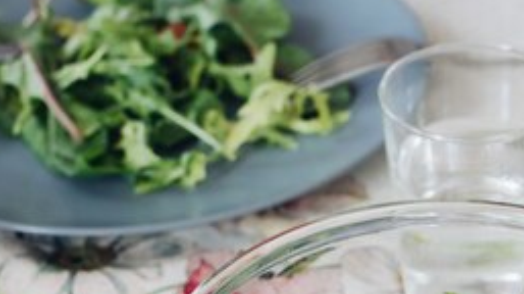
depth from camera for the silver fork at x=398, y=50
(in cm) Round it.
99 centimeters
